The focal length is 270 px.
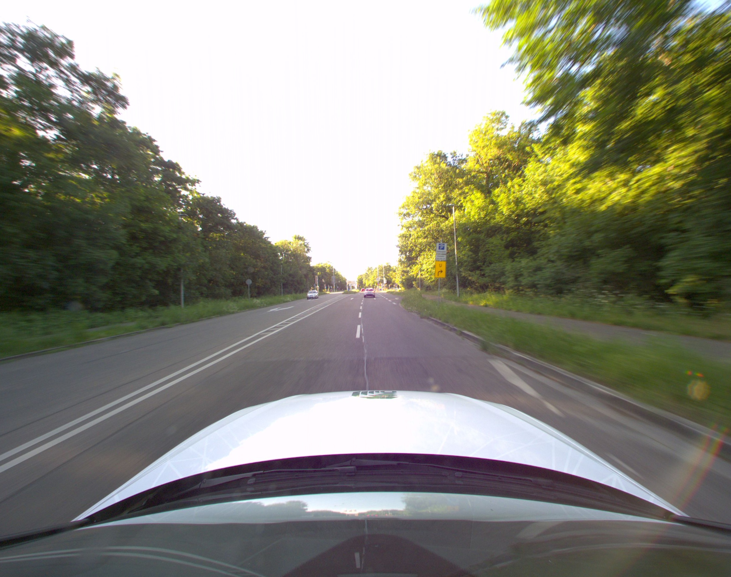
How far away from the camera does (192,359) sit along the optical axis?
6.03 meters

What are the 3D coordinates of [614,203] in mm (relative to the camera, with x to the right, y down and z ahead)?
(11188, -3785, 12575)

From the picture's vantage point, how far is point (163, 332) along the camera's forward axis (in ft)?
38.2

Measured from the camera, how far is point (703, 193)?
8057mm

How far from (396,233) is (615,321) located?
3035cm

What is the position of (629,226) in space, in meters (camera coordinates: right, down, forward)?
(9.50, -2.20, 10.03)

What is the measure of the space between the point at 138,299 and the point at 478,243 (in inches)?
1046

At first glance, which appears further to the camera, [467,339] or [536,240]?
[536,240]

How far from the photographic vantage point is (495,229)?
22089mm

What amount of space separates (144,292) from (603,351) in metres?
27.4

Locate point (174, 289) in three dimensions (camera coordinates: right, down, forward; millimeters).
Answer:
(-18182, 212, 25304)

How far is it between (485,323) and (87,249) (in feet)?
68.6

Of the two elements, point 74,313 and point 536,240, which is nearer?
point 74,313

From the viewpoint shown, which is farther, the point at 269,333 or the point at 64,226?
the point at 64,226

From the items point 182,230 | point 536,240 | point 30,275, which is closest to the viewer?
point 30,275

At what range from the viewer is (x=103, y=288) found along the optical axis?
17193 millimetres

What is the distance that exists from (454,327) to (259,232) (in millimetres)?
46159

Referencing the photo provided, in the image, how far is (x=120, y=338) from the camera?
35.0 feet

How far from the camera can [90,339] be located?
10110mm

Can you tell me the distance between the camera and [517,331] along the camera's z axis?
6.38m

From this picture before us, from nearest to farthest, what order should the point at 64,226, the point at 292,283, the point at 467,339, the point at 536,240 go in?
the point at 467,339 < the point at 64,226 < the point at 536,240 < the point at 292,283

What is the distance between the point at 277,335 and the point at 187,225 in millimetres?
19832

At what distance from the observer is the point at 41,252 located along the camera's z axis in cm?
1354
